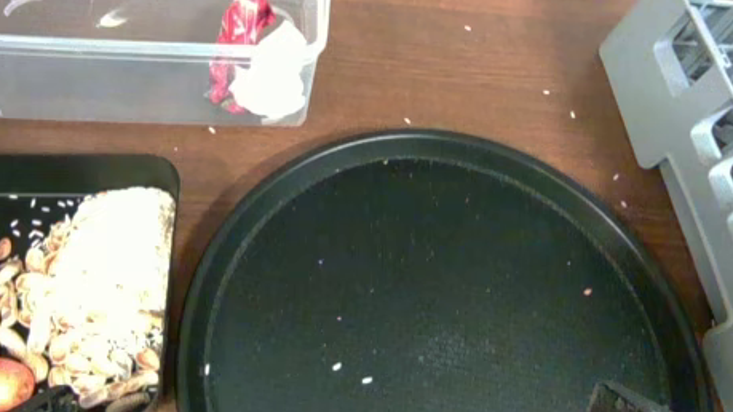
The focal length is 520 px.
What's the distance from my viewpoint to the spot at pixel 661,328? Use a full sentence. Relative to the camera, the spot at pixel 661,328 sits at a depth of 39.5 cm.
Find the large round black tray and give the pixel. 435,323
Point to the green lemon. I can't tell, because I don't see any green lemon.
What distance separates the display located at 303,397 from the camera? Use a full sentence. This photo doesn't show any display.
